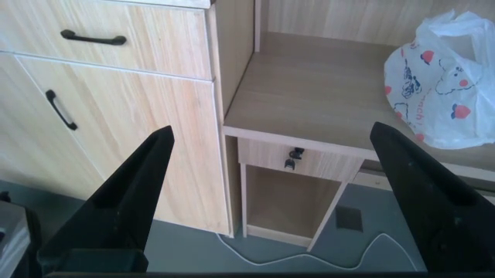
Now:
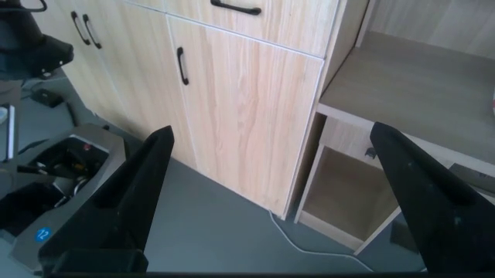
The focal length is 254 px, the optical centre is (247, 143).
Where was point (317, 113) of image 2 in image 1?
[226, 136]
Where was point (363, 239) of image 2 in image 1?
[311, 237]
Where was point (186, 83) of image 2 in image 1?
[74, 127]
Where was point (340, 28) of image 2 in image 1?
[219, 45]
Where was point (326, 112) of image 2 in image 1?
[234, 133]
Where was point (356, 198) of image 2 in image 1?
[296, 196]
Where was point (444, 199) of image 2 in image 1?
on the gripper
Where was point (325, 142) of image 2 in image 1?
[244, 161]
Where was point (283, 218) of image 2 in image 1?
[231, 236]
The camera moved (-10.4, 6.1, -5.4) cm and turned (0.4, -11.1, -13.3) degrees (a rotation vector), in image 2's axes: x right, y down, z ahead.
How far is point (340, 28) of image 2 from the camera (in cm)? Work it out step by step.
In image 1: (219, 45)
Lens distortion: small
With the camera's turn undone = (219, 45) rotated by (-0.4, 11.1, 13.3) degrees = (291, 48)
Shift in x = 291 − 340 = -49 px
Pixels from centre = 291 − 247 = 44 px
Depth = (focal length × move right − pixels from centre × move ahead) / shift = (254 × (-10.4) − 44 × (-5.4)) / (-49) = (-2641.6 − (-237.6)) / (-49) = -2404 / (-49) = 49.1 cm
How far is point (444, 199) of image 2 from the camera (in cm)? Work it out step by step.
In image 1: it moves with the camera, so can't triangulate
Estimated depth ≈ 8.1 cm
